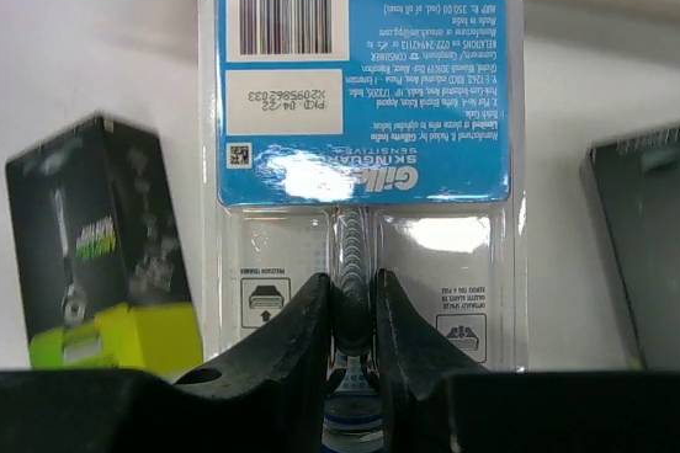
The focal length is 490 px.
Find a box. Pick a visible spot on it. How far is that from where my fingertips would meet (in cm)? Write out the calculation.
Where the fingertips would meet: at (354, 284), depth ~ 14.9 cm
Box: at (100, 260), depth ~ 31.0 cm
Forward = object depth - fingertip depth = 31.0 - 14.9 = 16.1 cm
Right of the fingertips ~ -16.9 cm
Down from the fingertips ~ 0.6 cm
Distance = sqrt(forward**2 + right**2 + down**2) = sqrt(16.1**2 + (-16.9)**2 + 0.6**2) = 23.3 cm
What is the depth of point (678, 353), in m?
0.197
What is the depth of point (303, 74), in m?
0.133
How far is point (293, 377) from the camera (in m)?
0.073
